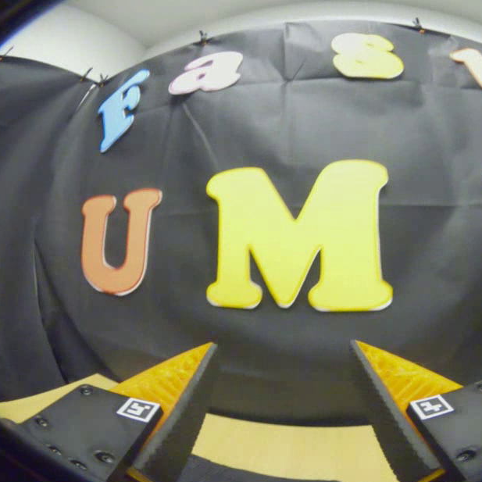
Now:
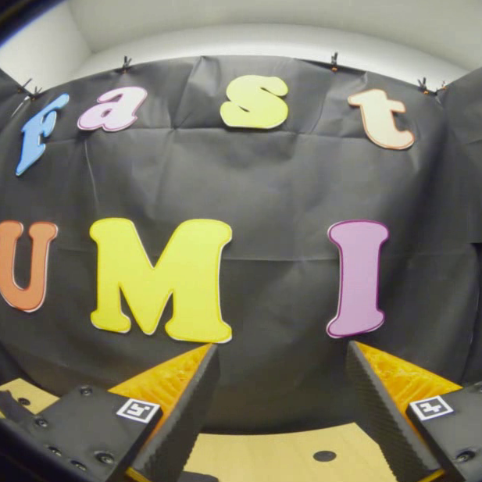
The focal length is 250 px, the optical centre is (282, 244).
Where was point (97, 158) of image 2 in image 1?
[203, 115]
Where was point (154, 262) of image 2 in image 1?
[295, 214]
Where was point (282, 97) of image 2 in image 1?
[390, 51]
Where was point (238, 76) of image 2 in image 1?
[338, 34]
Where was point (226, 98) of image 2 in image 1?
[334, 52]
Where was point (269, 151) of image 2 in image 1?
[397, 98]
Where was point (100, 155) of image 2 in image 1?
[207, 112]
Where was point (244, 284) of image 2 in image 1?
[404, 235]
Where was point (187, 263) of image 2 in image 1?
[339, 212]
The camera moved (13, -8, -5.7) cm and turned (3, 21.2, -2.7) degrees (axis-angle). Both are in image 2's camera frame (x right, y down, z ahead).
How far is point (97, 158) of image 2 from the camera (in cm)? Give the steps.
Match in image 1: (203, 115)
Lens distortion: too large to triangulate
Depth ≈ 46.7 cm
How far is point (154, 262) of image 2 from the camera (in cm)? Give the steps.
Match in image 1: (295, 214)
Lens distortion: too large to triangulate
Depth ≈ 45.9 cm
